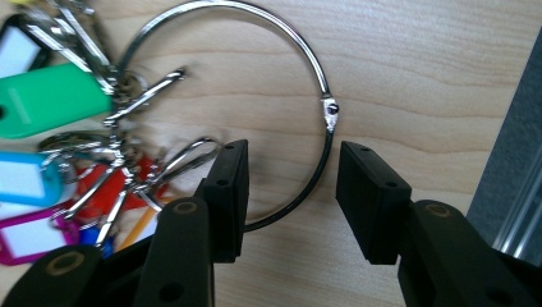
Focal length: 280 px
1. What's the depth of the point at column 358, row 19 in this frame? I need it in inches.
4.1
2. What distance is the point at column 30, row 110 from the camera at? I need it in inches.
3.8
3. From this vantage point, how far off is the point at column 33, row 172? I need it in inches.
4.1
4. How far back from the lens is the point at column 47, row 145? I need it in inches.
4.3
